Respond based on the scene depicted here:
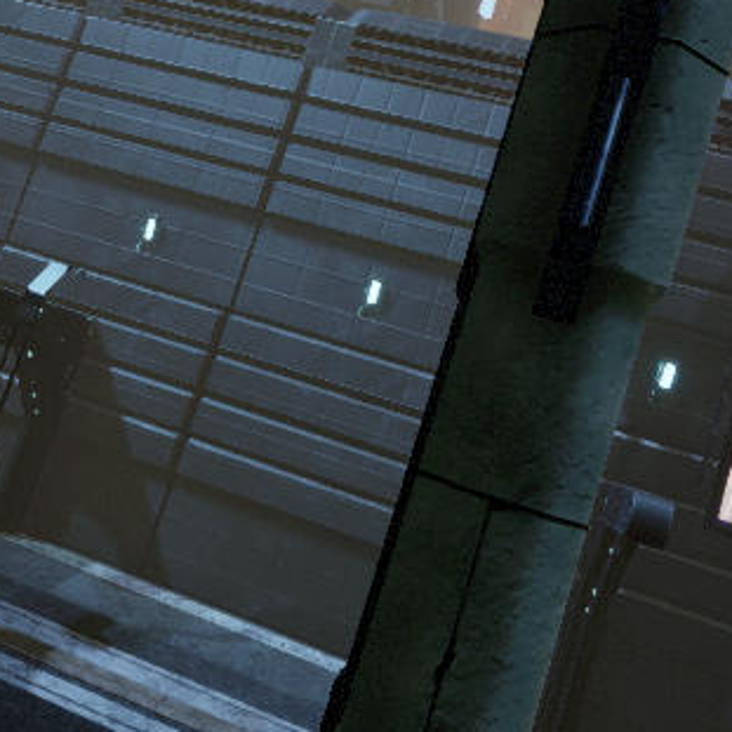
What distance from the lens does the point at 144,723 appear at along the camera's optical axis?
413 inches

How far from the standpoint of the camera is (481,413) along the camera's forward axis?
2794mm

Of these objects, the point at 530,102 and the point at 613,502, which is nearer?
the point at 530,102

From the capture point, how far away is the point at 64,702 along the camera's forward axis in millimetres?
10376

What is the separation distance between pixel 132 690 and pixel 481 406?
1030 cm

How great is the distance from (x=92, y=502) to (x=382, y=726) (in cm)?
1543

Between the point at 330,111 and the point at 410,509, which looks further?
the point at 330,111

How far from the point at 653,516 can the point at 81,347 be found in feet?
40.4

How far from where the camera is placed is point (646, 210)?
2.73 metres

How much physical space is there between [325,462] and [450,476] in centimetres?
1306

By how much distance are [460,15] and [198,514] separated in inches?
1353

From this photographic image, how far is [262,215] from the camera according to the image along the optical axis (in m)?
17.0

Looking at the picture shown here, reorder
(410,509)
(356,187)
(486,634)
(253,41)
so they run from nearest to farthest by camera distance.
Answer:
(486,634) < (410,509) < (356,187) < (253,41)

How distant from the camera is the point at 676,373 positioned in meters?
14.7

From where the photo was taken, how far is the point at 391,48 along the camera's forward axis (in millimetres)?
16935

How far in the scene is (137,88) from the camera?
17.6 meters

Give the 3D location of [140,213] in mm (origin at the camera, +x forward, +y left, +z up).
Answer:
(17432, 5224, 3602)

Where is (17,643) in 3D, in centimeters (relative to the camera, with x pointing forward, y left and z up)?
(1159, 516, -409)

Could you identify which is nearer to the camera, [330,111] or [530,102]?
[530,102]

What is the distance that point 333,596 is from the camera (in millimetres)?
15624

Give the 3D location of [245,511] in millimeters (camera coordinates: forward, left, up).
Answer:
(16170, 2507, -3028)

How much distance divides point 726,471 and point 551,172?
12.8 meters

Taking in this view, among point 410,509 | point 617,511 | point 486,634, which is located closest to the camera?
point 486,634
